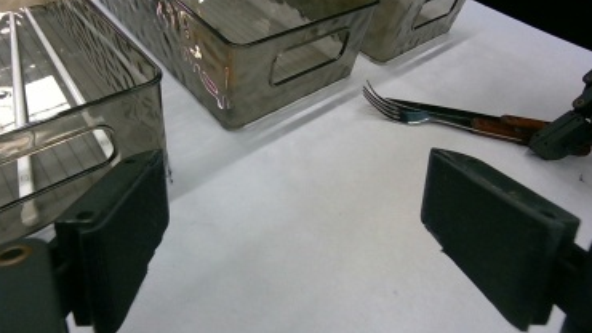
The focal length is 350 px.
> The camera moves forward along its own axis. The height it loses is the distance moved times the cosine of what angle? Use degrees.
approx. 41°
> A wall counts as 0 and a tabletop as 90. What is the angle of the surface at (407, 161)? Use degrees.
approx. 90°
